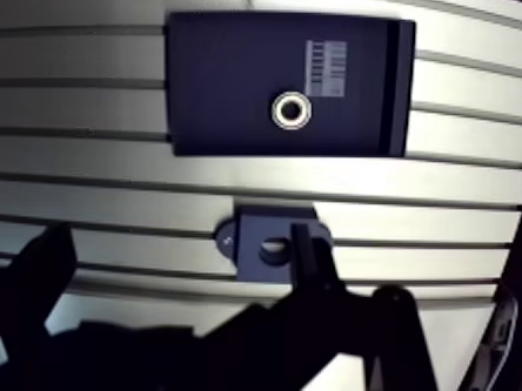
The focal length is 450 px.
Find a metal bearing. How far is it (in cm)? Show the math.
Pixel: (290, 110)
Endpoints: (272, 110), (310, 110)
Size in pixels = 310 - 272 = 38 px
Physical size ≈ 3.4 cm
Distance from the camera = focal length × physical size / size in pixels = 450 × 3.4 / 38 = 40.3 cm
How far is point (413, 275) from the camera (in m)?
0.482
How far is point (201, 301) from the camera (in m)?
0.476
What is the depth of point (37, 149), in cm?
41.4
